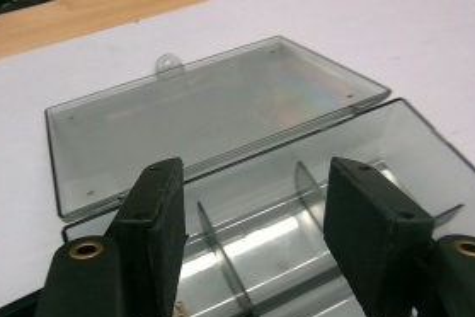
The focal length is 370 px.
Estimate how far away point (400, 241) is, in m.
0.08
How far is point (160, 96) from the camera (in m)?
0.26
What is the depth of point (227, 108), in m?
0.26
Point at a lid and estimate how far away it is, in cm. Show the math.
Position in the image: (220, 106)
Endpoints: (53, 165), (327, 59)
Span in pixels = √((327 − 53)² + (165 − 59)²) = 294 px
Actual span ≈ 20.9 cm
Depth = focal length × actual span ÷ span in pixels = 370 × 20.9 ÷ 294 = 26.3 cm
